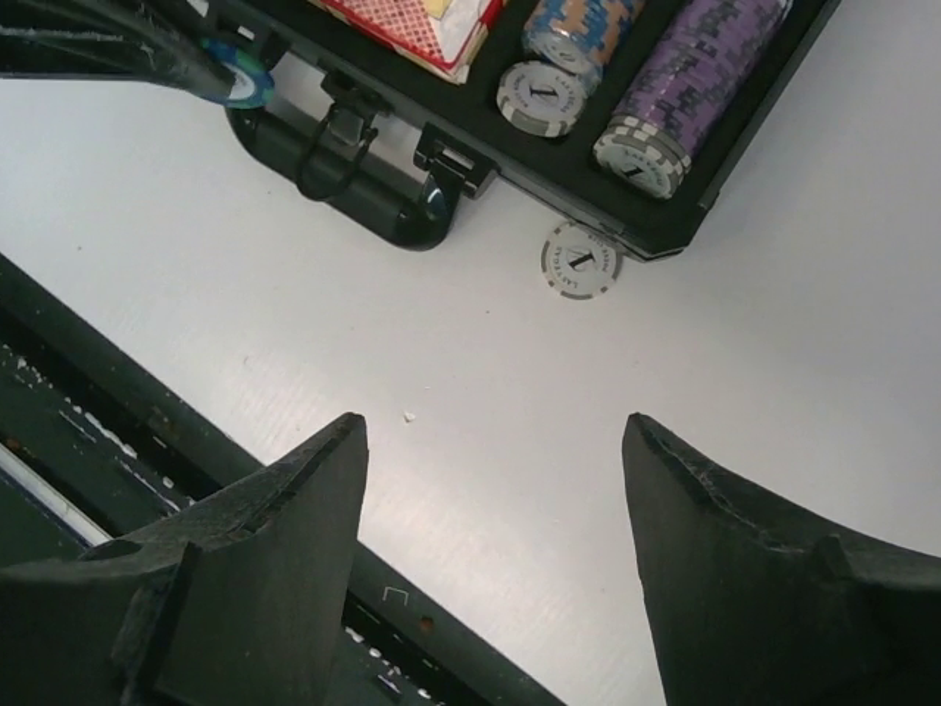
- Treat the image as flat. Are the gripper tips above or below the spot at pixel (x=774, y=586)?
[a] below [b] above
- b
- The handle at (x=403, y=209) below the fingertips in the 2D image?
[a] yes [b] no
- b
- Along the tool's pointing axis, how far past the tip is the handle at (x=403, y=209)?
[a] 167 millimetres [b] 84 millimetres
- a
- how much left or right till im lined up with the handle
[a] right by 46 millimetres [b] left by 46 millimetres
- b
